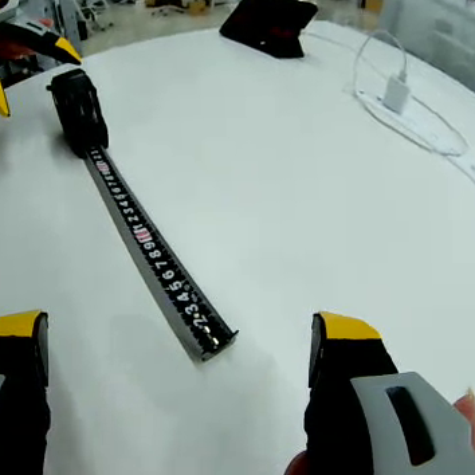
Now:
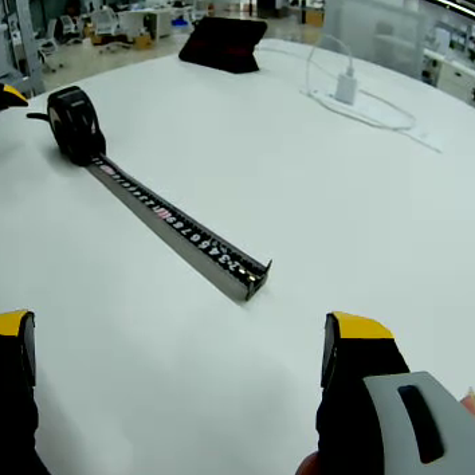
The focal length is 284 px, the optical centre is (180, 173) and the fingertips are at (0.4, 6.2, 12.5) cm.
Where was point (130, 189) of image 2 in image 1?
[118, 198]
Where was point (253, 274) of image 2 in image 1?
[218, 336]
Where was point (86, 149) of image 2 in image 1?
[85, 141]
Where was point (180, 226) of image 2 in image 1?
[156, 255]
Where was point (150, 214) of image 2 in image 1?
[130, 233]
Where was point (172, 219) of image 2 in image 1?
[150, 245]
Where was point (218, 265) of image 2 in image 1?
[181, 316]
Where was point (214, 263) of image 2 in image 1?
[177, 313]
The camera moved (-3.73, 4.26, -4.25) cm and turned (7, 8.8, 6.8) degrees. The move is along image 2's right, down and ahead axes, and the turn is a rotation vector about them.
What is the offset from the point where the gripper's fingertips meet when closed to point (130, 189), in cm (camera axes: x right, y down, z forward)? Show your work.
Match in image 1: (118, 198)
Lens distortion: small
Corrected for the turn = (118, 198) rotated by (-7, -8.8, -6.8) degrees = (74, 246)
Parallax in y = 246 - 189 = 57 px
Pixels from centre = 246 - 173 = 73 px
Depth = (focal length * move down - pixels from centre * move ahead) / parallax = (284 * 4.26 - 73 * (-4.25)) / 57 = (1209.84 - (-310.25)) / 57 = 1520.09 / 57 = 26.7 cm
Right of the camera = (x - centre x) * depth / focal length = (130 - 180) * 26.7 / 284 = -4.7 cm
Down from the camera = (y - centre y) * depth / focal length = (189 - 173) * 26.7 / 284 = 1.5 cm
Offset = (right, down, depth) - fingertips = (-4.7, 1.5, 26.7) - (0.4, 6.2, 12.5) = (-5.1, -4.7, 14.2) cm
Between the fingers? no
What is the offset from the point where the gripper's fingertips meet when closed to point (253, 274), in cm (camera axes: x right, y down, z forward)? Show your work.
Match in image 1: (218, 336)
Lens distortion: too large to triangulate
Depth by eye: about 17.9 cm
Right of the camera: about 4.9 cm
Down from the camera: about 6.8 cm
Offset = (right, down, depth) - fingertips = (4.9, 6.8, 17.9) - (0.4, 6.2, 12.5) = (4.5, 0.6, 5.4) cm
Between the fingers? no
